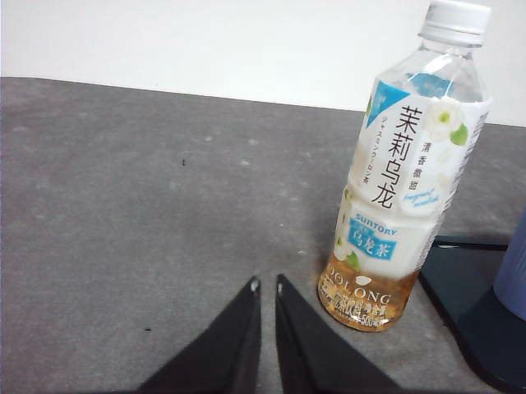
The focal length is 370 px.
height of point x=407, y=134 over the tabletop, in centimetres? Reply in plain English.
Relative to the tabletop, the height of point x=407, y=134 is 15.3 centimeters.
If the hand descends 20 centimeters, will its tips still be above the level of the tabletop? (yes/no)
No
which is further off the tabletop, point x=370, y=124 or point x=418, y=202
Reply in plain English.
The one that's higher is point x=370, y=124.
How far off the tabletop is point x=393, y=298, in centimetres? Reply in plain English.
Relative to the tabletop, the height of point x=393, y=298 is 3.9 centimeters.
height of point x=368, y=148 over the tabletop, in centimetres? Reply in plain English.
Point x=368, y=148 is 13.6 centimeters above the tabletop.
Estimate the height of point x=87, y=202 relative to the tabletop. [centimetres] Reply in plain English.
Point x=87, y=202 is 0.0 centimeters above the tabletop.
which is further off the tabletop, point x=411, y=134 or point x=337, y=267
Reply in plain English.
Of point x=411, y=134 and point x=337, y=267, point x=411, y=134 is higher.
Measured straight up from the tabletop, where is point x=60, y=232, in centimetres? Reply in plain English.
Relative to the tabletop, the height of point x=60, y=232 is 0.0 centimeters.
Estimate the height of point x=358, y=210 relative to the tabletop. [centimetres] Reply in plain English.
Measured up from the tabletop, point x=358, y=210 is at 10.0 centimeters.
